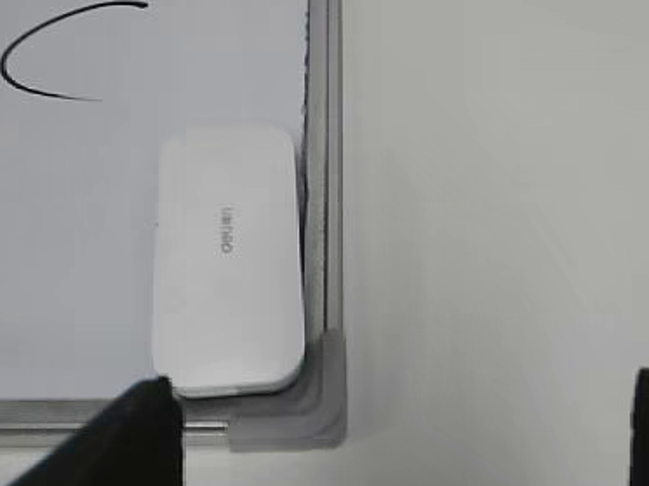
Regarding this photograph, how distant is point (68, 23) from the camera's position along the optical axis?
0.486 m

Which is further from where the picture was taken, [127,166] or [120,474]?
[127,166]

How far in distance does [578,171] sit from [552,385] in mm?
123

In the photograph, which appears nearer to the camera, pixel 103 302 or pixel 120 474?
pixel 120 474

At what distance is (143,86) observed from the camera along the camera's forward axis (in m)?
0.459

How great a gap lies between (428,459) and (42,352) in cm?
16.7

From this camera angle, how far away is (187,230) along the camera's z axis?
1.231ft

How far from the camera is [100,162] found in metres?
0.430

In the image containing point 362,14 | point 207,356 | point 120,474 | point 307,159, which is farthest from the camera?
point 362,14

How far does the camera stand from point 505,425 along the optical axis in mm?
355

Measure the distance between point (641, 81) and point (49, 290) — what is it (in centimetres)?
32.5

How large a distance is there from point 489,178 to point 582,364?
0.109 m

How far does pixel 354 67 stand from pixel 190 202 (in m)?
0.142

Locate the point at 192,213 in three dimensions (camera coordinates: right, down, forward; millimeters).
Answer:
(-57, -13, 380)

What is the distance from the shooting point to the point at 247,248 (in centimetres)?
37.0

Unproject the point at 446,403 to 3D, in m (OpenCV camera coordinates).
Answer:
(0.052, 0.069, 0.361)

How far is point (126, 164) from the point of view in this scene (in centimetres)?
42.9

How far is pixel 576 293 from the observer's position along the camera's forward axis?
1.277 ft

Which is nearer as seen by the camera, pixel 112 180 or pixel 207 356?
pixel 207 356

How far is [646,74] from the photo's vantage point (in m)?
0.468

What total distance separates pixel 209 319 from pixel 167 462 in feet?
0.791

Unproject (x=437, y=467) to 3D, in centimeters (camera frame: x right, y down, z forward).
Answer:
(4.6, 9.2, 34.6)

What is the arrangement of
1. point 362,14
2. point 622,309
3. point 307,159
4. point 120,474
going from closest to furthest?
point 120,474
point 622,309
point 307,159
point 362,14
